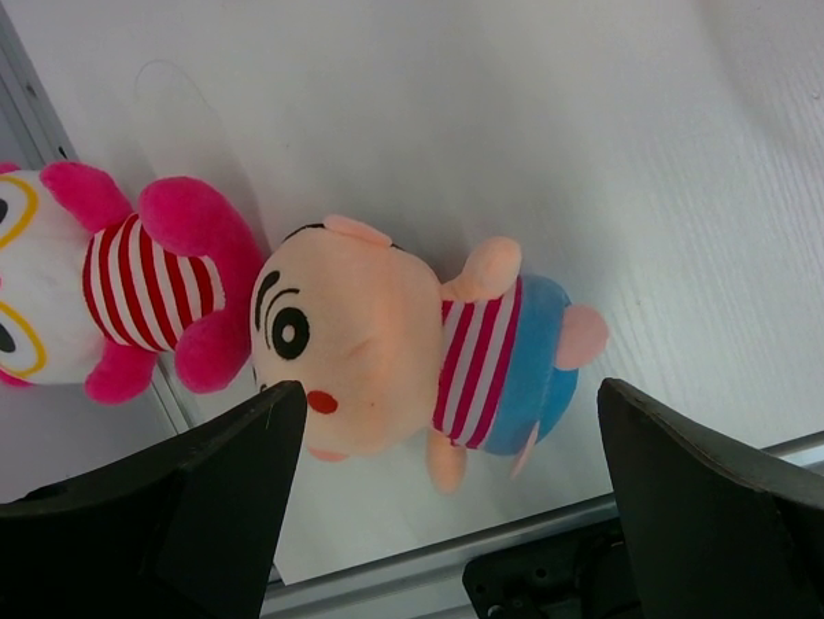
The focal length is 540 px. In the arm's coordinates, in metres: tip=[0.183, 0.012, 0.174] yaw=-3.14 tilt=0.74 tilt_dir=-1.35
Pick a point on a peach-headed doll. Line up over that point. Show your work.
Peach-headed doll: pixel (470, 358)
Spot straight below the gripper: (493, 335)
Offset right in the image ≈ -0.009 m
Offset up in the image ≈ -0.010 m
Image right, in the arm's axes = (cos(yaw), sin(yaw)) = (cos(-3.14), sin(-3.14)) = (-1.000, -0.002)
Image up, in the arm's axes = (-sin(yaw), cos(yaw)) = (0.002, -1.000)
Move = offset right × image right + offset up × image up = -0.009 × (-1.000, -0.002) + (-0.010) × (0.002, -1.000) = (0.009, 0.010) m
Goal = tip + move = (0.183, 0.012) + (0.009, 0.010) = (0.192, 0.022) m
Distance to move = √(0.009² + 0.010²) = 0.013 m
Lined up before moving (within 0.02 m)? 0.013 < 0.02, so yes
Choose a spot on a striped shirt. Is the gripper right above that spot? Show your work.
Striped shirt: pixel (144, 290)
Spot straight below the gripper: (493, 335)
Offset right in the image ≈ -0.184 m
Offset up in the image ≈ 0.017 m
Image right, in the arm's axes = (cos(yaw), sin(yaw)) = (cos(-3.14), sin(-3.14)) = (-1.000, -0.002)
Image up, in the arm's axes = (-sin(yaw), cos(yaw)) = (0.002, -1.000)
Move = offset right × image right + offset up × image up = -0.184 × (-1.000, -0.002) + 0.017 × (0.002, -1.000) = (0.184, -0.017) m
Goal = tip + move = (0.183, 0.012) + (0.184, -0.017) = (0.367, -0.005) m
Distance to move = √(0.184² + (-0.017)²) = 0.185 m
Lined up (within 0.02 m)? 0.185 ≥ 0.02, so no
